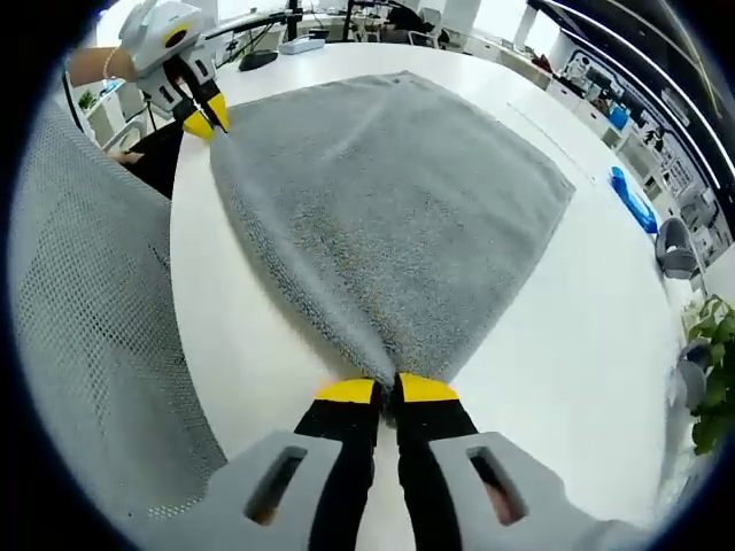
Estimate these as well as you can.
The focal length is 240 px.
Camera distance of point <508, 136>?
Along the camera's viewing axis, point <508, 136> is 27.2 cm out.
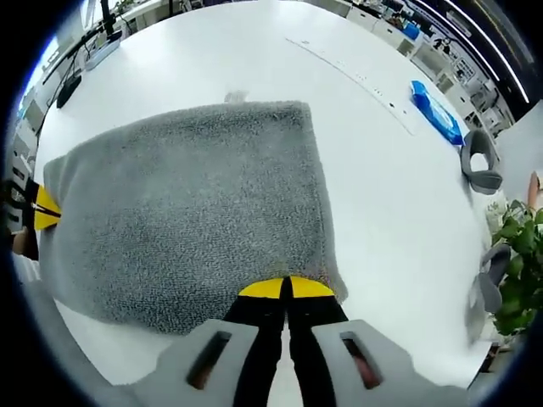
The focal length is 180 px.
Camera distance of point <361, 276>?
Along the camera's viewing axis, point <361, 276> is 13.4 cm out.
